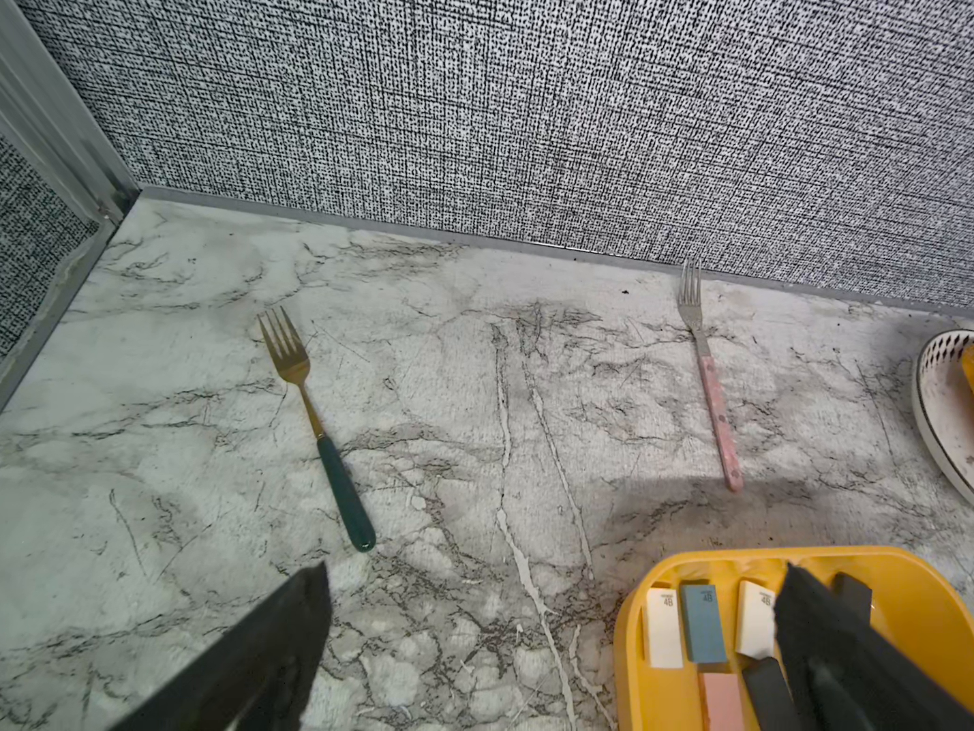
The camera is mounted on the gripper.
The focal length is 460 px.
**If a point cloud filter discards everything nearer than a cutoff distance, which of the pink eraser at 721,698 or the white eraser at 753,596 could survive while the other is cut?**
the pink eraser

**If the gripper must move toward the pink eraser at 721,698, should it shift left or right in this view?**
right

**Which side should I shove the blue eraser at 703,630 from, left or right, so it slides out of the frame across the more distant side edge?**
right

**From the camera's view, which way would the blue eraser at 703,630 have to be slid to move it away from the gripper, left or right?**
right

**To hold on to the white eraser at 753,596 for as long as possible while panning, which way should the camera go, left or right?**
right

